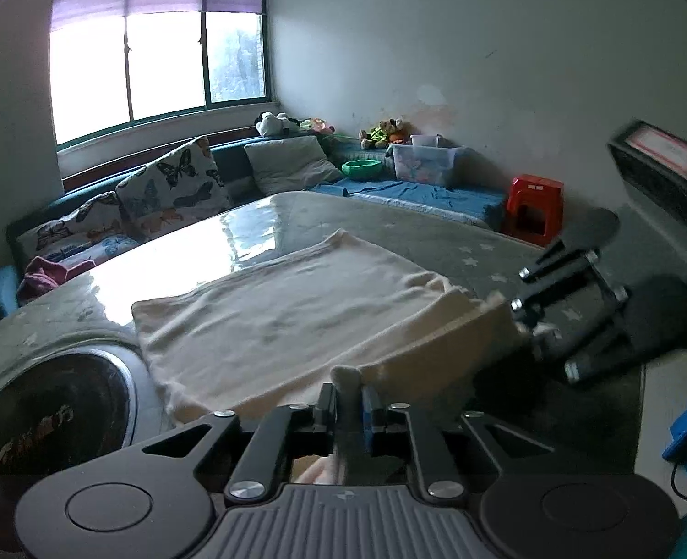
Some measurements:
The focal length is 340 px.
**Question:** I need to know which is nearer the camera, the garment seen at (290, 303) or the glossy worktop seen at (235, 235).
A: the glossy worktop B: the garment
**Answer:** B

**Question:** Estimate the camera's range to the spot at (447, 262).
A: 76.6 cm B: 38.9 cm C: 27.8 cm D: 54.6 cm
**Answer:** B

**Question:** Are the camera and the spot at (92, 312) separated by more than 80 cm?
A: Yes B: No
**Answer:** B

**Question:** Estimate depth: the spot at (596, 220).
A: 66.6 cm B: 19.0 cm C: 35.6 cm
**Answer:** B

